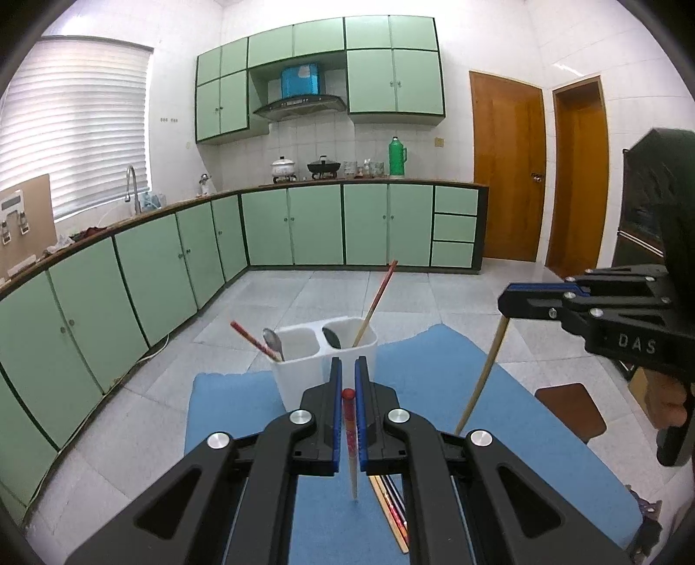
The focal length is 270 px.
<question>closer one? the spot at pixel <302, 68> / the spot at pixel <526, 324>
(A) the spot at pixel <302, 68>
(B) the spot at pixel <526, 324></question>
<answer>B</answer>
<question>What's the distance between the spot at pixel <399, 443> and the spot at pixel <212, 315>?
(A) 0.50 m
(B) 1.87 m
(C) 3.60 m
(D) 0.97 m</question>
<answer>B</answer>
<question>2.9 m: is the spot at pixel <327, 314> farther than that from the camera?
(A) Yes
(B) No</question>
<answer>B</answer>
